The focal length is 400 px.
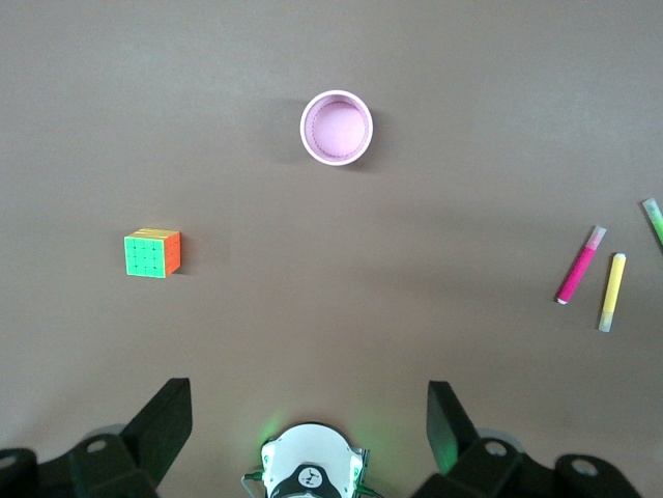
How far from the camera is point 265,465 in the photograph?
73.0 centimetres

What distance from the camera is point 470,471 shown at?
0.095 m

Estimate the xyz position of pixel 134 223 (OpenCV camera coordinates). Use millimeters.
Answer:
(-321, -48, 640)

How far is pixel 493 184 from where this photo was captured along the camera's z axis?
0.604 meters

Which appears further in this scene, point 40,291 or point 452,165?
point 40,291

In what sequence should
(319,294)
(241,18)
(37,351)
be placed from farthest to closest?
(37,351) → (319,294) → (241,18)

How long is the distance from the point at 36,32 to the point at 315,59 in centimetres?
39.8

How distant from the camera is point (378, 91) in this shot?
57.3 cm

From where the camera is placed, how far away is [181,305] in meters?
0.677

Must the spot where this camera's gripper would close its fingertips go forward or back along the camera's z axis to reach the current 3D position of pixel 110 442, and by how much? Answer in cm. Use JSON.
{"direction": "back", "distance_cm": 5.7}

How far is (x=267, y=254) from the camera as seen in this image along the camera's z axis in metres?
0.647

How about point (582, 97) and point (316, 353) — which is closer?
point (582, 97)

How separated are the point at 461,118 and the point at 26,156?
2.175 ft

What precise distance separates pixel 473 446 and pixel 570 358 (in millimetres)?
691

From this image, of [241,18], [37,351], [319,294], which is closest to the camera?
[241,18]

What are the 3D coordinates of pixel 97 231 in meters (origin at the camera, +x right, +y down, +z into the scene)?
(-0.383, -0.035, 0.645)

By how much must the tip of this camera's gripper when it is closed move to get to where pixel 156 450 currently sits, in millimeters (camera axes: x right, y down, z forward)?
(-44, -2, -42)

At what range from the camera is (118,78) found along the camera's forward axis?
58.1 cm

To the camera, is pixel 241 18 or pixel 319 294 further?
pixel 319 294

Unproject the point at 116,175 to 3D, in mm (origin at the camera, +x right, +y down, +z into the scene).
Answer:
(-339, -120, 620)

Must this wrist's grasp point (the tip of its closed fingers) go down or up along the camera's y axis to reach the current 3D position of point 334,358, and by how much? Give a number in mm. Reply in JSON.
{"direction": "down", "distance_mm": 119}

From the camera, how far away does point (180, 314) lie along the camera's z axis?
0.682m

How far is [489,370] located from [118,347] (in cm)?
65.0

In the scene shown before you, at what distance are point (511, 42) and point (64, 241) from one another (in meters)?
0.744

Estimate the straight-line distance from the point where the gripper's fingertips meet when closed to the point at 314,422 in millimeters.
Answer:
621

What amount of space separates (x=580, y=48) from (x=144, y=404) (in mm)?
907

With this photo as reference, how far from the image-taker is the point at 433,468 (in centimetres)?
75.3
